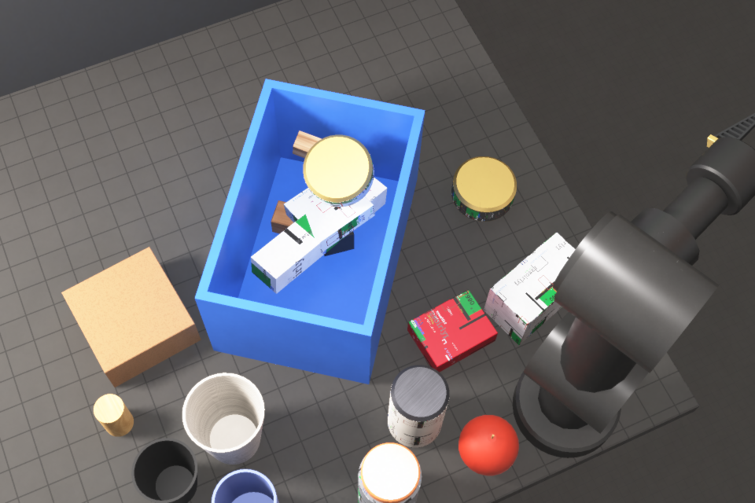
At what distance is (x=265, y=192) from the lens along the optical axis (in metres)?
1.354

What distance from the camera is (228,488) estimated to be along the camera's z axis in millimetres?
1152

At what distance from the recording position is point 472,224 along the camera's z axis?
1.375 meters

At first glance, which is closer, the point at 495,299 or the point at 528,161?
the point at 495,299

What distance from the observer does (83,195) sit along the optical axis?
4.532ft

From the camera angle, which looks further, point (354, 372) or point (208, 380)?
point (354, 372)

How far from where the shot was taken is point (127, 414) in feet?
3.980

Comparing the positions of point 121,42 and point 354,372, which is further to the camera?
point 121,42

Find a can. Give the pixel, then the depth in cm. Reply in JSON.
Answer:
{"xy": [418, 405], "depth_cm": 114.0}

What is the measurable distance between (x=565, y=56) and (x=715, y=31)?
355 mm

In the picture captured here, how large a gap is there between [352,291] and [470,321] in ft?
0.519

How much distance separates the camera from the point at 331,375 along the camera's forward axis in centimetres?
127.6

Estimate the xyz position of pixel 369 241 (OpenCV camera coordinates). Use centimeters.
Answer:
(-1.1, -1.3, 135.7)

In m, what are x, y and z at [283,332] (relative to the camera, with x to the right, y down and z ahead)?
(-0.107, 0.093, 1.175)

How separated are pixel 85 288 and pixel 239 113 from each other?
1.122 ft

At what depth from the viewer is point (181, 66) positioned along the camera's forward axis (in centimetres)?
147.4

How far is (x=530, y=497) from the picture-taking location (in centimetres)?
186.5

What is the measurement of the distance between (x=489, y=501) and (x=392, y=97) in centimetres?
57.8
